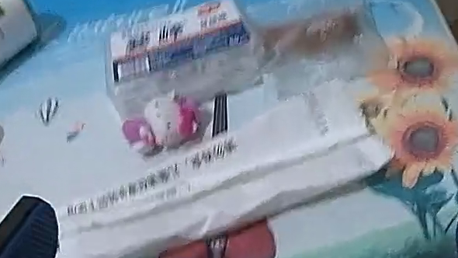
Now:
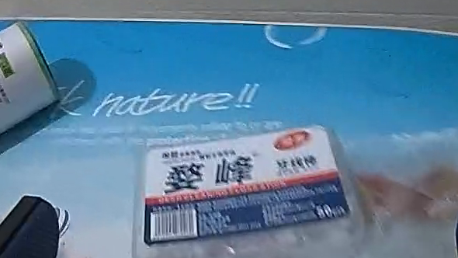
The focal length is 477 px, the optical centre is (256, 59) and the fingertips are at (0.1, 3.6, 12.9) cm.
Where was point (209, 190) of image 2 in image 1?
[155, 45]
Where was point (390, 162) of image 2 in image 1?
[282, 15]
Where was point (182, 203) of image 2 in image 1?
[138, 56]
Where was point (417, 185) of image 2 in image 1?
[304, 26]
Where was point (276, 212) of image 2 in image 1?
[202, 48]
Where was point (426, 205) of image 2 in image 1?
[311, 37]
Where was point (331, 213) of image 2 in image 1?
[238, 41]
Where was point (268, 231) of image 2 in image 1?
[198, 60]
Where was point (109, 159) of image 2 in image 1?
[84, 61]
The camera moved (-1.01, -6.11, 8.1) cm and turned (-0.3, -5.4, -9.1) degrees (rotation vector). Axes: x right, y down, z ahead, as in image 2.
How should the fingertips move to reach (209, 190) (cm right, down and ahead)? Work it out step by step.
In image 1: (155, 45)
Lens distortion: small
Corrected for the turn = (155, 45) rotated by (0.3, 5.4, 9.1) degrees = (205, 31)
Shift in y = 31 - 190 = -159 px
Pixels from centre = 31 - 59 = -28 px
Depth = (focal length * move down - pixels from centre * move ahead) / shift = (477 * (-6.11) - (-28) * 8.1) / (-159) = (-2914.47 - (-226.8)) / (-159) = -2687.67 / (-159) = 16.9 cm
Right of the camera ~ -1.7 cm
Down from the camera ~ 4.8 cm
Offset = (right, down, depth) - fingertips = (-1.7, 4.8, 16.9) - (0.1, 3.6, 12.9) = (-1.8, 1.2, 4.0) cm
Between the fingers? no
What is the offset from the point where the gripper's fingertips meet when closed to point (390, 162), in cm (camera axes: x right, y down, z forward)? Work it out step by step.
In image 1: (282, 15)
Lens distortion: small
Corrected for the turn = (282, 15) rotated by (0.3, 5.4, 9.1) degrees = (334, 20)
Shift in y = 20 - 162 = -142 px
Pixels from centre = 20 - 59 = -39 px
Depth = (focal length * move down - pixels from centre * move ahead) / shift = (477 * (-6.11) - (-39) * 8.1) / (-142) = (-2914.47 - (-315.9)) / (-142) = -2598.57 / (-142) = 18.3 cm
Right of the camera ~ 5.4 cm
Down from the camera ~ 4.1 cm
Offset = (right, down, depth) - fingertips = (5.4, 4.1, 18.3) - (0.1, 3.6, 12.9) = (5.3, 0.5, 5.4) cm
Between the fingers? no
